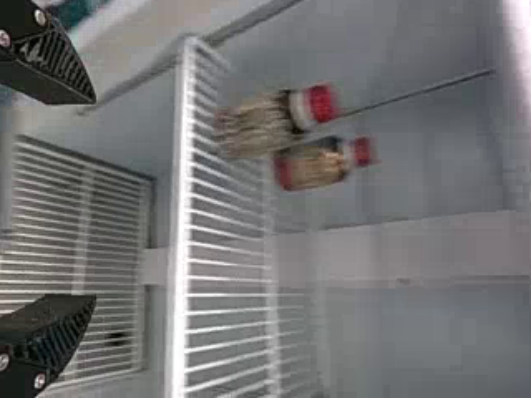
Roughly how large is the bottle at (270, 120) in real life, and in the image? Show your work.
Real size ≈ 13.3 cm
Edge pixels: (216, 142), (332, 97)
Size in the image = sqrt((332 - 216)^2 + (142 - 97)^2) = 124 px
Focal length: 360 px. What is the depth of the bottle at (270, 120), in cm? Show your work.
Distance = focal length * real size / size in the image = 360 * 13.3 / 124 = 38.6 cm
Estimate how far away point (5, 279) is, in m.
0.653
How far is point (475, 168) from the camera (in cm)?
51.4
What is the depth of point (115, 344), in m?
0.803
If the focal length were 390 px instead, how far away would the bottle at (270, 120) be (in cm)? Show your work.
Distance = focal length * real size / size in the image = 390 * 13.3 / 124 = 41.8 cm
